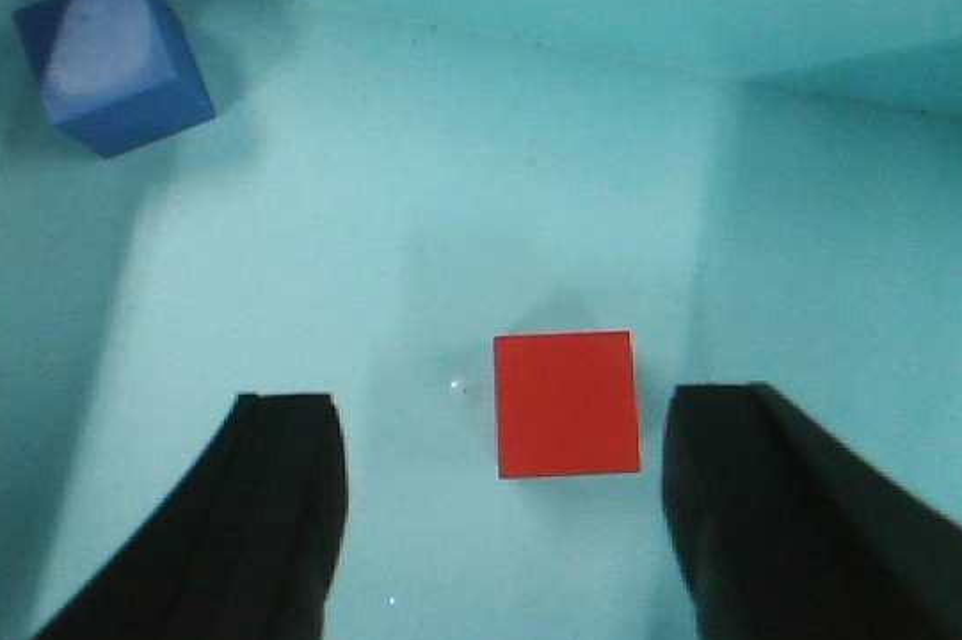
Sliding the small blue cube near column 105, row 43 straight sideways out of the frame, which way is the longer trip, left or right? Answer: right
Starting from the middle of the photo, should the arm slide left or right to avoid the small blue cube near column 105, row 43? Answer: right
